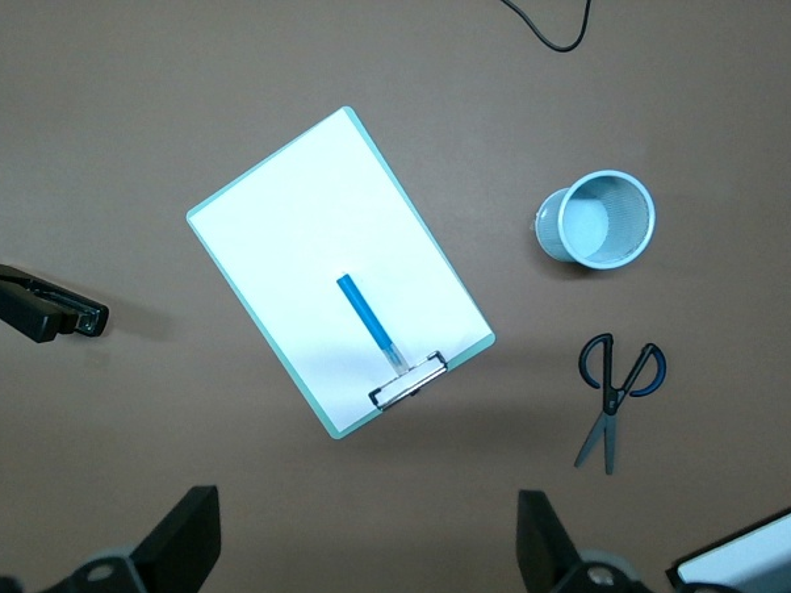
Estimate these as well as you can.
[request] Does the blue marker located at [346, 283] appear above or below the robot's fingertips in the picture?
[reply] The blue marker located at [346, 283] appears above the robot's fingertips in the picture.
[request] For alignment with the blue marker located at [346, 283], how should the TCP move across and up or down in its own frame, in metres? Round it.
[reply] Move 0.05 metres to the left and 0.05 metres up.
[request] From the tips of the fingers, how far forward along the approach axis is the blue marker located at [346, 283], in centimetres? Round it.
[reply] Approx. 40 centimetres.
